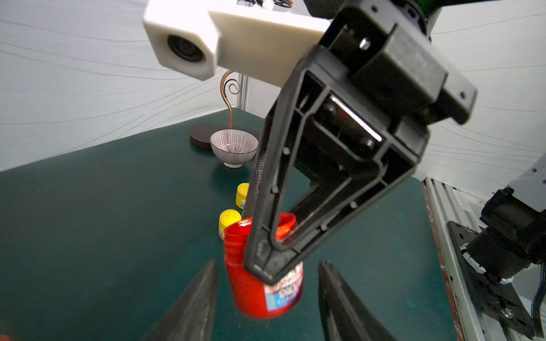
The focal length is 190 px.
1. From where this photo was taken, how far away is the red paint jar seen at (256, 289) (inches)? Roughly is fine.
3 inches
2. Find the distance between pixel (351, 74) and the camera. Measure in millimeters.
84 millimeters
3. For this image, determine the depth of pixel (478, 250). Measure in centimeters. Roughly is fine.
33 centimeters
